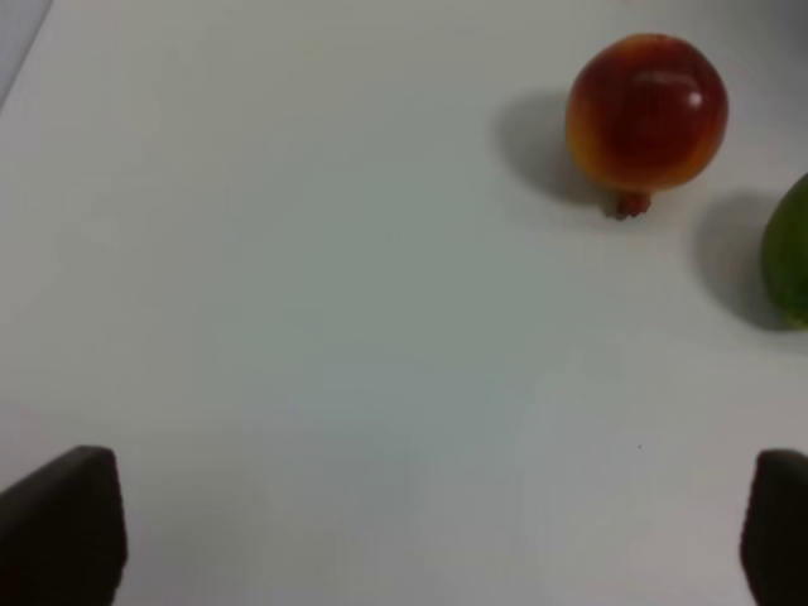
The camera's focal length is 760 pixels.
the pomegranate at (647, 114) from gripper fingertips - 29.7 centimeters
sideways move to the lime at (789, 253) - 17.3 centimeters to the right
forward gap from the gripper tips along the gripper's pointing direction to the lime at (789, 253) - 23.6 centimeters
